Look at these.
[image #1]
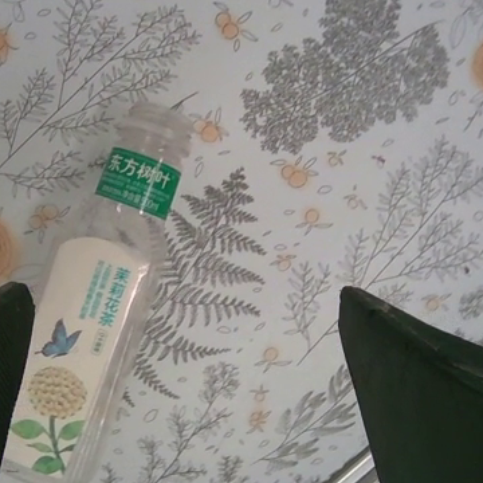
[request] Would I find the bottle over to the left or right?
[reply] left
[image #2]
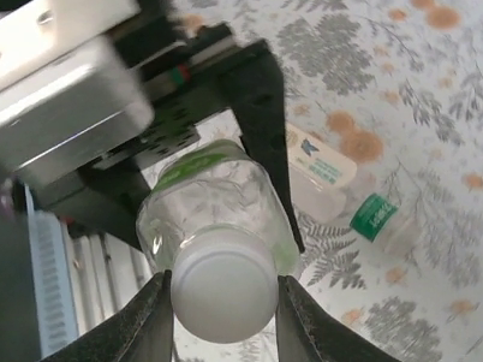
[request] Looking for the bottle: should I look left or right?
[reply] right
